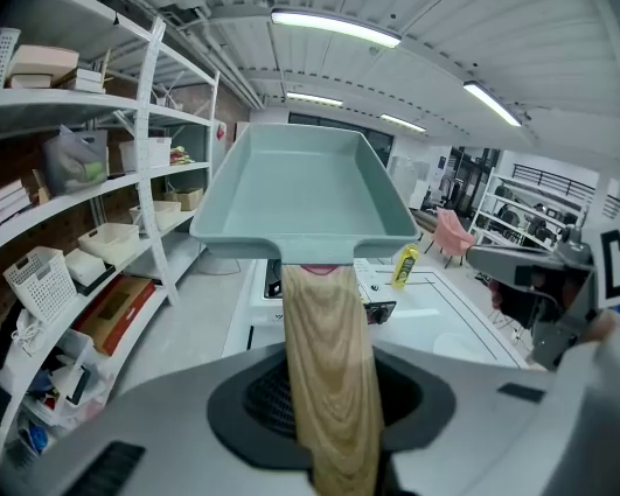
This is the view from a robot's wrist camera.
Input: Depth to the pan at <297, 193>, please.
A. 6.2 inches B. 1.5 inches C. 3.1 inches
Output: A. 6.2 inches
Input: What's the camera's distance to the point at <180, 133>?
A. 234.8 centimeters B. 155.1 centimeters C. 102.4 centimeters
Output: B. 155.1 centimeters
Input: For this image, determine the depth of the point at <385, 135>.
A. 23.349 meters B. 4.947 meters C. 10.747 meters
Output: B. 4.947 meters
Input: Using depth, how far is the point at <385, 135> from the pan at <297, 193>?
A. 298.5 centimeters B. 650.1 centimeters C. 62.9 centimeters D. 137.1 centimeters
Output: B. 650.1 centimeters
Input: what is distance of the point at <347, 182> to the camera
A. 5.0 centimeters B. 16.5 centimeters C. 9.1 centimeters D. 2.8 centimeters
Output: B. 16.5 centimeters
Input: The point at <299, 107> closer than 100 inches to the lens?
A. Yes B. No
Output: B. No
